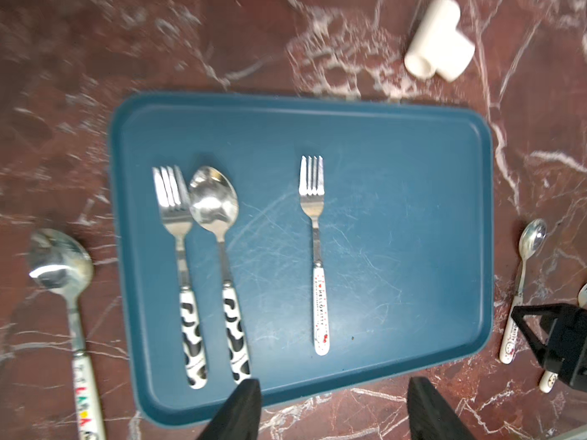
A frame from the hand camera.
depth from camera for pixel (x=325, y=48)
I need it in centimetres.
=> 28.5
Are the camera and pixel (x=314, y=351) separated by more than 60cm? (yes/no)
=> no
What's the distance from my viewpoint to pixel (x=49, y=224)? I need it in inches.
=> 10.0
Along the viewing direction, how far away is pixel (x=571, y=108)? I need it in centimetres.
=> 33.9
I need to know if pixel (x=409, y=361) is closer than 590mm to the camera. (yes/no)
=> yes
